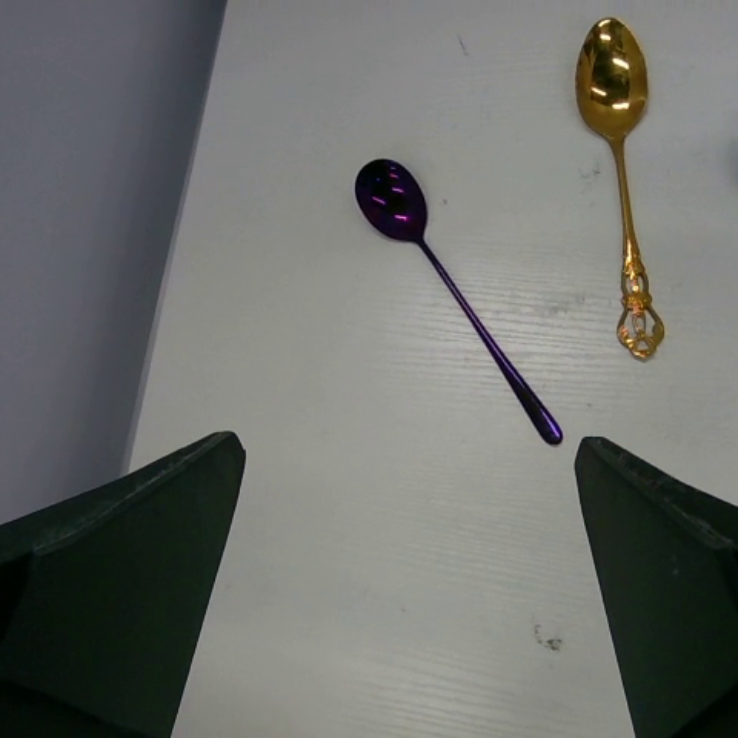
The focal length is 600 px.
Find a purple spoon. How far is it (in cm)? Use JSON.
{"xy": [391, 199], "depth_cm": 37.1}
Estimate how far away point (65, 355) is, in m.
0.39
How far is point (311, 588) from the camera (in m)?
0.36
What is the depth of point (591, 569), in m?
0.32
